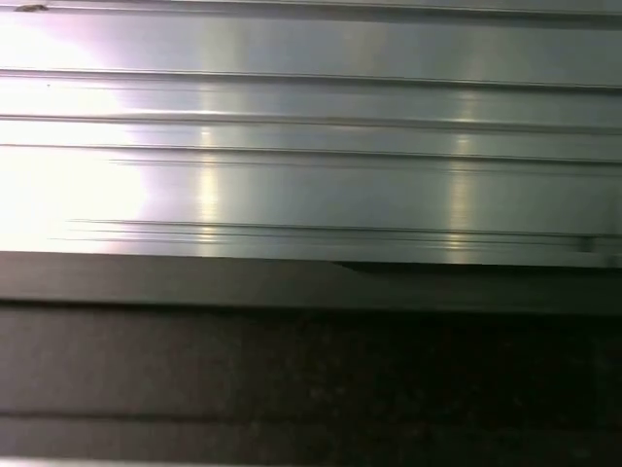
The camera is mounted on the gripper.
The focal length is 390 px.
the spot at pixel x=365, y=82 camera depth	208 mm
the spot at pixel x=14, y=83 distance from the spot at pixel x=177, y=157	96 mm
camera range to the spot at pixel x=590, y=134	216 mm
